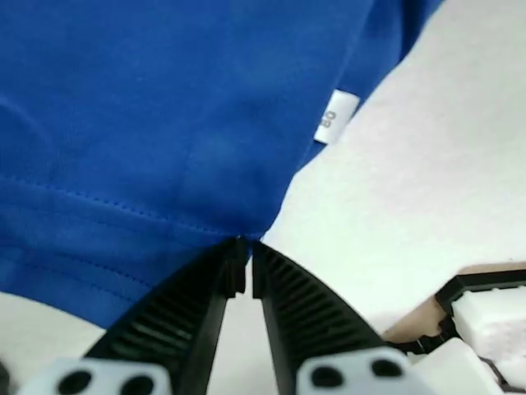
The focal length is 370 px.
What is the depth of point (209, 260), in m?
0.12
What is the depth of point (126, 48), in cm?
9.6
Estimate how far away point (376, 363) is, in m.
0.08
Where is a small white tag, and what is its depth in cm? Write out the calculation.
Position in the image: (342, 106)
Edge pixels: (325, 143), (347, 93)
Size in the image = √((347 − 325)² + (143 − 93)²) = 55 px
Actual size ≈ 1.6 cm
Distance from the camera = focal length × actual size ÷ size in the image = 370 × 1.6 ÷ 55 = 10.8 cm
